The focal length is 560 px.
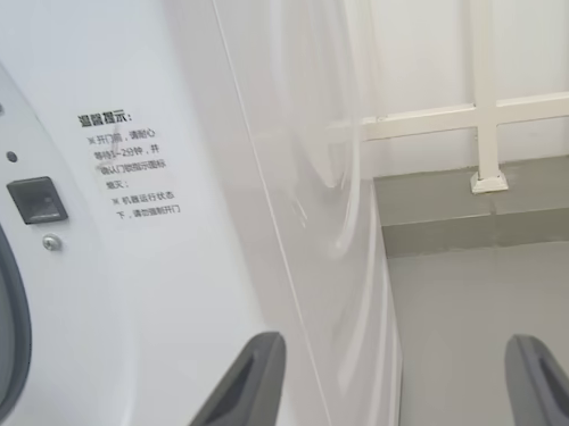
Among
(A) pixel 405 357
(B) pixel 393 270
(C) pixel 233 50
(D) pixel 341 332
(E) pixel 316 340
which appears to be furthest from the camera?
(B) pixel 393 270

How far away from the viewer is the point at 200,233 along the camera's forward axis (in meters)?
0.257

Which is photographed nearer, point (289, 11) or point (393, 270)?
point (289, 11)

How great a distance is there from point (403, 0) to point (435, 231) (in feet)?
1.439

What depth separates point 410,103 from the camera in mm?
1177

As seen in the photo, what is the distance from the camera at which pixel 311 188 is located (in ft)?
1.274

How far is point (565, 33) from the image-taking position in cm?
105.6

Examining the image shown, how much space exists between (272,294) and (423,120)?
939 millimetres

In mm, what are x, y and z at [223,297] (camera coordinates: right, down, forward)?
(-29, 40, 269)

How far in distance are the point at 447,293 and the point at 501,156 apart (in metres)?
0.452

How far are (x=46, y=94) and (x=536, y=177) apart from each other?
3.617ft

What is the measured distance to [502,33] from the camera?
1.089m

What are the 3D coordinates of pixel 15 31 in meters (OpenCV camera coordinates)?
(-0.099, -0.066, 0.239)

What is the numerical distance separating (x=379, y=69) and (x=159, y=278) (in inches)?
38.69

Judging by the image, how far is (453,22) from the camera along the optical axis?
1094 mm

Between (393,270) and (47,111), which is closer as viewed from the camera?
(47,111)

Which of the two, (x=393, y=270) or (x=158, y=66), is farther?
(x=393, y=270)

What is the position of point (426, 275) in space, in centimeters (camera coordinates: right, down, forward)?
(26.7, 11.6, 104.1)

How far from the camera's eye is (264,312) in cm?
27.7

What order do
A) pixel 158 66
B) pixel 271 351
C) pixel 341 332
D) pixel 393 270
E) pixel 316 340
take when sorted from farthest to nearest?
pixel 393 270
pixel 341 332
pixel 316 340
pixel 158 66
pixel 271 351

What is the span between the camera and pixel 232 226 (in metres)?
0.257

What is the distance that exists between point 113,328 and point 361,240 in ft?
0.975

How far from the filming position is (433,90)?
1.153 meters
